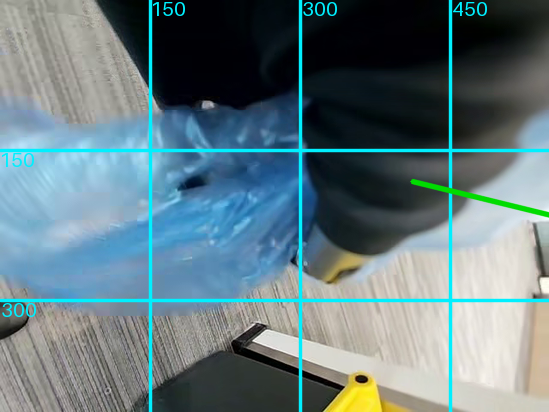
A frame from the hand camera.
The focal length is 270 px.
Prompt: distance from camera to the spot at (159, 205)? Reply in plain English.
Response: Estimated at 4.3 inches.

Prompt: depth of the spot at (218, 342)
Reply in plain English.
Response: Estimated at 27.2 inches.

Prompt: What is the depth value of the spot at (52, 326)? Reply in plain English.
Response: It's 19.2 inches away.

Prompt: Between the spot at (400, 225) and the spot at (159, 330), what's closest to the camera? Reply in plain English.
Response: It looks like the spot at (400, 225) is nearer.

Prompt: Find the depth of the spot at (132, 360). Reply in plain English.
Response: I'd estimate 22.1 inches.

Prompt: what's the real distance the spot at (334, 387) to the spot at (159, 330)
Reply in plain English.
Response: About 15.3 inches.

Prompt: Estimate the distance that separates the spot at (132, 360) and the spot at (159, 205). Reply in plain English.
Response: roughly 23.6 inches

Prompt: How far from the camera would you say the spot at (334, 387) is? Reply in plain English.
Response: Approximately 19.9 inches.

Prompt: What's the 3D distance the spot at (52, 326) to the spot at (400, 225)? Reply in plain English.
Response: Estimated: 25.1 inches.

